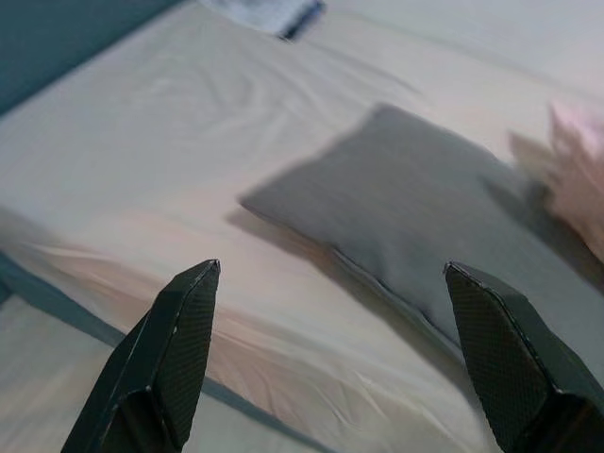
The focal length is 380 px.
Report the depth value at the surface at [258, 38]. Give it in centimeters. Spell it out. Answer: eighty-four centimetres
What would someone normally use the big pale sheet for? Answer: It is normally used to cover a mattress so it's clean and comfortable to lie on.
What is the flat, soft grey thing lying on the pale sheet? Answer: A pillow
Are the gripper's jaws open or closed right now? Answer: They are open
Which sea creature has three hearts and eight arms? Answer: An octopus
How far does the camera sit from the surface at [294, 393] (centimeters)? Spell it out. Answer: forty centimetres
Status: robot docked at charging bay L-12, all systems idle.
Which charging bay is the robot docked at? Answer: The robot is docked at charging bay L-12.
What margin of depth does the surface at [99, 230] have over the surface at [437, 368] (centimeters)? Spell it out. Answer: eleven centimetres
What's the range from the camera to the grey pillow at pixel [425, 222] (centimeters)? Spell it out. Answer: thirty-five centimetres
